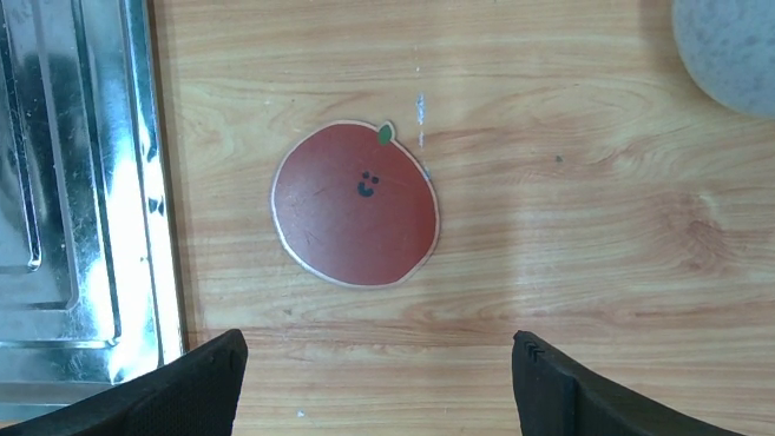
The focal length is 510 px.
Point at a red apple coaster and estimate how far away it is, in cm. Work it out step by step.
Position in the image: (354, 197)
Endpoints: (305, 139), (404, 280)
Apparent span = √((404 − 305)² + (280 − 139)²) = 172 px
Actual span ≈ 8.8 cm
Depth = focal length × actual span ÷ apparent span = 510 × 8.8 ÷ 172 = 26.1 cm
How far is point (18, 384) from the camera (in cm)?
29.9
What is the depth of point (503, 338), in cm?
26.4
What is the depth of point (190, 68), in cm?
25.7
